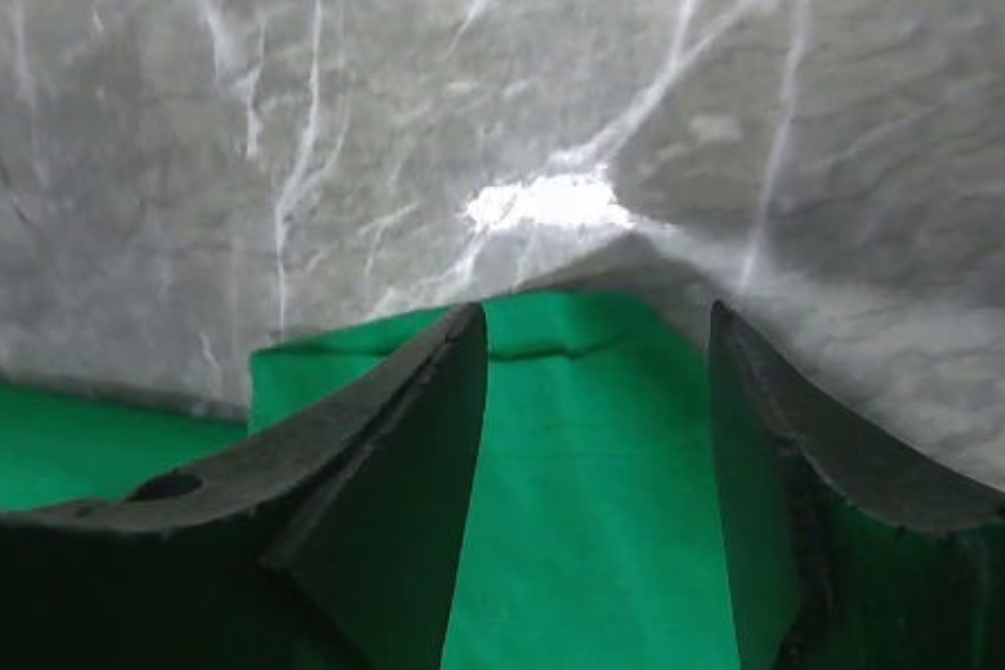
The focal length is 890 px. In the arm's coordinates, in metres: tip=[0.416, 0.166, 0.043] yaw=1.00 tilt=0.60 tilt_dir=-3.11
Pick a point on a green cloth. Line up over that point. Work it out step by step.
Green cloth: at (590, 637)
Going straight down, the gripper lands at: (652, 260)
Error right in the image ≈ -0.007 m
Error up in the image ≈ -0.085 m
Image right, in the arm's axes = (cos(yaw), sin(yaw)) = (cos(1.00), sin(1.00)) = (0.540, 0.841)
Image up, in the arm's axes = (-sin(yaw), cos(yaw)) = (-0.841, 0.540)
Move = error right × image right + error up × image up = -0.007 × (0.540, 0.841) + (-0.085) × (-0.841, 0.540) = (0.068, -0.052) m
New position = tip + move = (0.416, 0.166) + (0.068, -0.052) = (0.484, 0.114) m
Distance to move = √(0.068² + (-0.052)²) = 0.086 m
Already lined up (within 0.02 m)? 0.086 ≥ 0.02, so no
